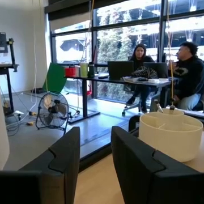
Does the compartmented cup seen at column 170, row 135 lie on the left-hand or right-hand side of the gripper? right
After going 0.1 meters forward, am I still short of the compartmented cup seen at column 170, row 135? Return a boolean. true
